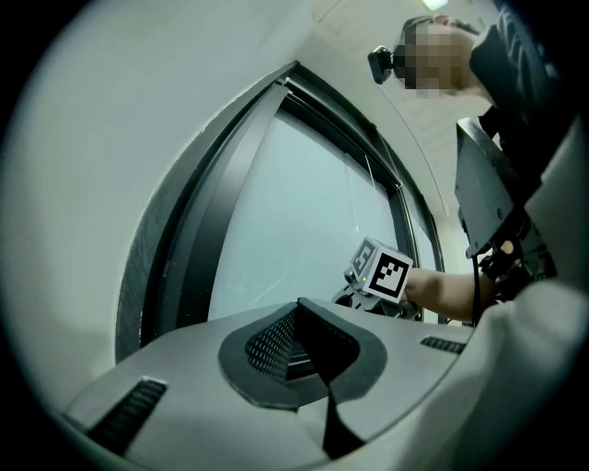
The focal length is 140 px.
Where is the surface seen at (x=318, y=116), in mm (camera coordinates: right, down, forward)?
(91, -477, 452)

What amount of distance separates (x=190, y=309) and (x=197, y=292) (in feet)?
0.076

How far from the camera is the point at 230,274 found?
216 mm

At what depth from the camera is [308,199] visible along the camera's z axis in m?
0.365

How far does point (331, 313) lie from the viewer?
84 millimetres

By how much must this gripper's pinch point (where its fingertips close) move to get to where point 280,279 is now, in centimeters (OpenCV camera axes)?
(-3.9, 3.3, 15.6)

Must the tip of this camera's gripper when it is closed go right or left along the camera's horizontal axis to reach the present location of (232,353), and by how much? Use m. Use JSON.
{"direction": "left", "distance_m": 0.035}

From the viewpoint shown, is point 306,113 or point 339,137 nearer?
point 306,113

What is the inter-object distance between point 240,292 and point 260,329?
176mm

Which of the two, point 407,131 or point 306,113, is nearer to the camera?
point 306,113

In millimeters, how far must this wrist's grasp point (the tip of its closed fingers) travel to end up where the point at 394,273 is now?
137

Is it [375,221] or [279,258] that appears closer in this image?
[279,258]

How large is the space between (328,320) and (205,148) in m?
0.253

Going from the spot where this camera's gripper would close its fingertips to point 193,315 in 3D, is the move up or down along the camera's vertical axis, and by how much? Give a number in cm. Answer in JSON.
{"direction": "down", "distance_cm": 4.2}

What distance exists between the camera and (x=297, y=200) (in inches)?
13.47

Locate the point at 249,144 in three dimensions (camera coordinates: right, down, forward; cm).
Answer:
(-8.4, -16.4, 21.9)

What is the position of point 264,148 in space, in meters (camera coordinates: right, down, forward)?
(-0.082, -0.228, 0.325)

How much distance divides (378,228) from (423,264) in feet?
3.227

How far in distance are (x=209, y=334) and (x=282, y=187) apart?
31.8 centimetres

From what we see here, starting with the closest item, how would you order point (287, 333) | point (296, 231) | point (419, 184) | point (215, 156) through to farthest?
point (287, 333), point (215, 156), point (296, 231), point (419, 184)

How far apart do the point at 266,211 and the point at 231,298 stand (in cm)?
18.1

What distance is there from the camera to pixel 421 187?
1.751m

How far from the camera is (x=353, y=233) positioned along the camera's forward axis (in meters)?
0.444

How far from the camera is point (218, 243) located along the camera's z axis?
0.166m

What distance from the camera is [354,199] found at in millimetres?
505

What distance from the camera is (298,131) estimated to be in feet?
1.412

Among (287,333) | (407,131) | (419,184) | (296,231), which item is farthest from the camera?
(419,184)
